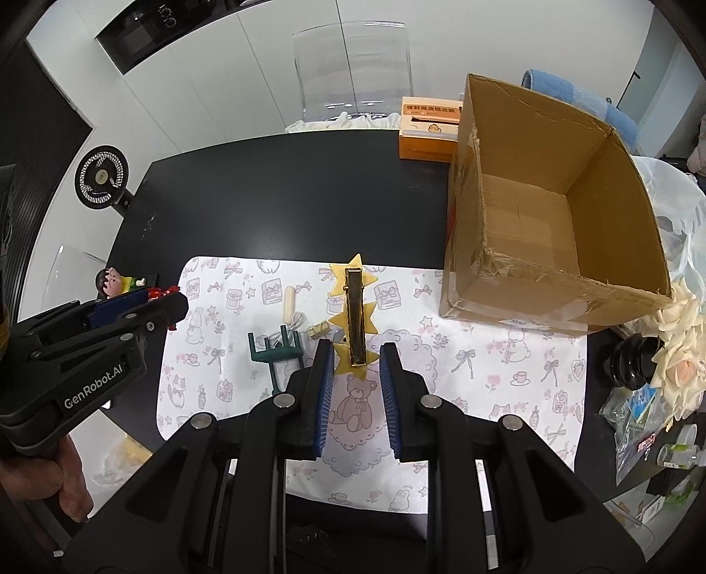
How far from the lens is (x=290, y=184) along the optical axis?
1.693ft

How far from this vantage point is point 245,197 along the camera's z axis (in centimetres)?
52.6

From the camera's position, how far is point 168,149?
4.584ft

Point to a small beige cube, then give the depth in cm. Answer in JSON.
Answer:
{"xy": [318, 330], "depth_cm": 40.1}

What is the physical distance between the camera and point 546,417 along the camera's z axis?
1.015 ft

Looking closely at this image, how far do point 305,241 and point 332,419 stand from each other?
0.971 ft

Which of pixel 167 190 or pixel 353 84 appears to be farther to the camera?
pixel 353 84

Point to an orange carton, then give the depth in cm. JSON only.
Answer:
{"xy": [425, 128], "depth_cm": 43.7}

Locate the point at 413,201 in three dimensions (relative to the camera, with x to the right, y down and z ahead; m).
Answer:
(0.106, -0.139, 0.462)

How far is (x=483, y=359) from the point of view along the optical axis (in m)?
0.36

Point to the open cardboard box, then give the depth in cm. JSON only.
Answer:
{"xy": [552, 198], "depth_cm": 41.5}

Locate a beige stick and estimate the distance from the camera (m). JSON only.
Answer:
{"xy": [288, 304], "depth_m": 0.422}

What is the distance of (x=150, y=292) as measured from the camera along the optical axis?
153mm

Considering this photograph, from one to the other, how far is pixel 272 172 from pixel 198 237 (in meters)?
0.21

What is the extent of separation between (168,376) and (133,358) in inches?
18.42

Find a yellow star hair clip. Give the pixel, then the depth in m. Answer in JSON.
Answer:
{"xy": [353, 309], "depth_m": 0.120}

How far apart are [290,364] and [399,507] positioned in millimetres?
291

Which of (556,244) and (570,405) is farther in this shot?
(556,244)

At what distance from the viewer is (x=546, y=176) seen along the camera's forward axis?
39.3 cm

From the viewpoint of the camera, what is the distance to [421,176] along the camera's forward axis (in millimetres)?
477

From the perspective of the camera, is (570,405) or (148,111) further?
(148,111)

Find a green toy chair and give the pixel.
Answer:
(276,349)

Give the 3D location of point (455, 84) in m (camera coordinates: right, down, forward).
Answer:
(0.472, -0.912, 0.963)
